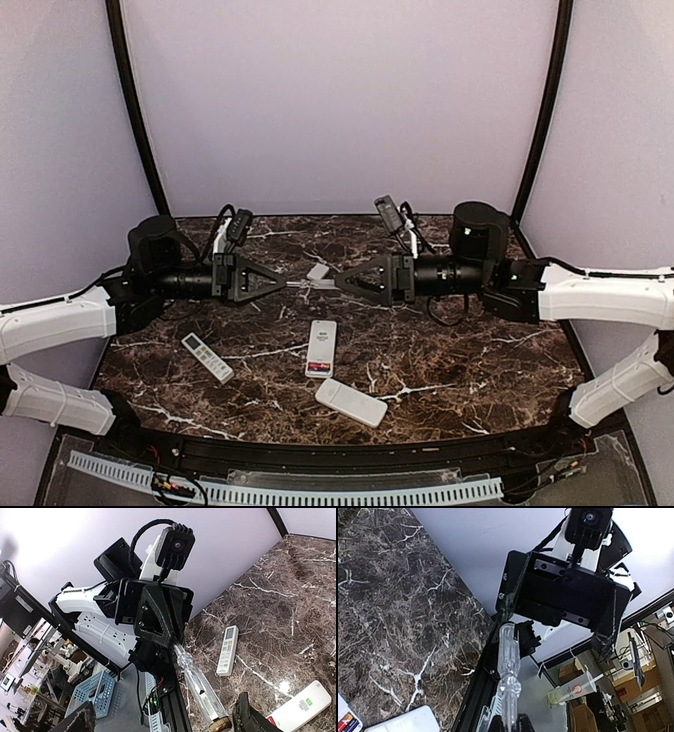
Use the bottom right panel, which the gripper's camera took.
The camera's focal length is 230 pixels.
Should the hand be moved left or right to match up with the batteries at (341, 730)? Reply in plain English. The side of the gripper that the batteries at (341, 730) is on is the left.
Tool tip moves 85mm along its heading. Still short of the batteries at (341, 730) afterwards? no
